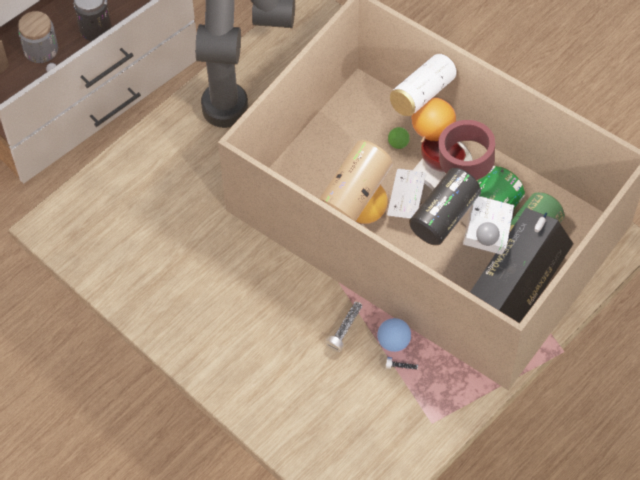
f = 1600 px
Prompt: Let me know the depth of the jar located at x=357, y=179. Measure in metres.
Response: 2.71 m

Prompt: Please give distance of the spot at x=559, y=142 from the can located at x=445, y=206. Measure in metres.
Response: 0.29 m

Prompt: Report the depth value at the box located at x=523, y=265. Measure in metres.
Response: 2.65 m

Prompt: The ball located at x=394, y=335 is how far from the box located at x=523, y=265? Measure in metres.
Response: 0.24 m

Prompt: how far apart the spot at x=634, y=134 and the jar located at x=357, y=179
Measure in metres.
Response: 1.36 m

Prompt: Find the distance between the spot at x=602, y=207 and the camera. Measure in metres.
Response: 2.84 m

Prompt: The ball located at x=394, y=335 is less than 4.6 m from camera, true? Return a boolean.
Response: true

